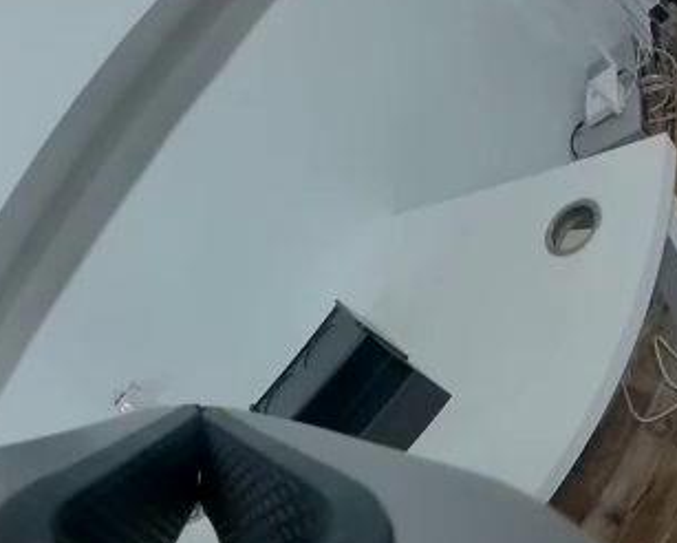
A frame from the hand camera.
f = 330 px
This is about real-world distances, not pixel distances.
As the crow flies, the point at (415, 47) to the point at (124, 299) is 98 centimetres.
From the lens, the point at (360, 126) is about 79 centimetres away.
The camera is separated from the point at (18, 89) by 42 centimetres.
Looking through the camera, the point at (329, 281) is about 76 centimetres away.
